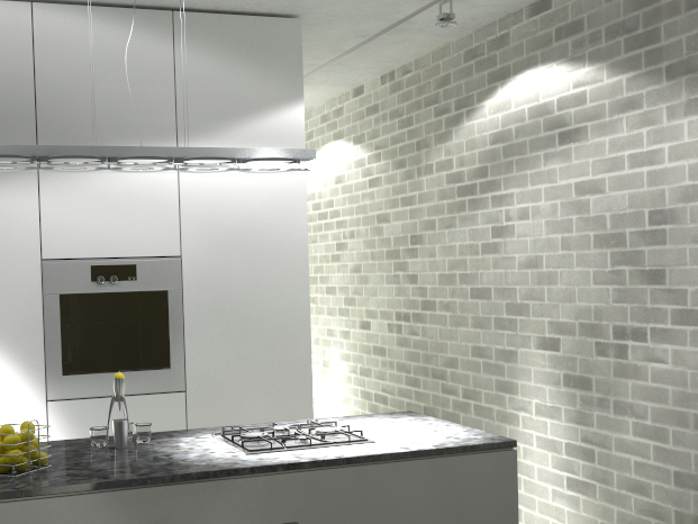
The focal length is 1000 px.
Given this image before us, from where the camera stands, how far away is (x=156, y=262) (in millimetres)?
5069

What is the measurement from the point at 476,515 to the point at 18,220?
8.72 ft

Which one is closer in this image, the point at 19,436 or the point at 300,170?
the point at 19,436

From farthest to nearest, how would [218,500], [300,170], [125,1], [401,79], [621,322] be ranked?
[401,79] → [125,1] → [621,322] → [300,170] → [218,500]

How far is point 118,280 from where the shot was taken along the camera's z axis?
4.99m

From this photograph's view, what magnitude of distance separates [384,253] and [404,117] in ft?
3.23

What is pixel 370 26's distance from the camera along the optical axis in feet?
18.8

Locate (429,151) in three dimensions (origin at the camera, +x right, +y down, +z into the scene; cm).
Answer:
(52, -71, 645)

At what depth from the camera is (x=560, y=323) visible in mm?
5144

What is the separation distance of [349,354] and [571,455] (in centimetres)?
297

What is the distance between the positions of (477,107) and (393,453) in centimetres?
294

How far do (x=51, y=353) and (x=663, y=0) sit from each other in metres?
3.27

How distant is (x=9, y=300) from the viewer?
4.80 m

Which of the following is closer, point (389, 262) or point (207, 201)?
point (207, 201)

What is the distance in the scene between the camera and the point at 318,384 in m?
8.46

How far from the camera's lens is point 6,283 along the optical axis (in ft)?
15.7

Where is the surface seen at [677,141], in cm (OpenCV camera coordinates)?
(140, -51, 433)

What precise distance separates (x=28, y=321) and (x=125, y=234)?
0.64 meters

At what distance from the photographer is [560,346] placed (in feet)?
16.9

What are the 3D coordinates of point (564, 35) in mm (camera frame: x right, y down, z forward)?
(1074, -1128, 5067)

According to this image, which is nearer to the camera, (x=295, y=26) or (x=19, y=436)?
(x=19, y=436)

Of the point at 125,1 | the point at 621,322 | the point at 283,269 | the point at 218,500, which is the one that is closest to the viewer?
the point at 218,500

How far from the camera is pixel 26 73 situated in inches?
191
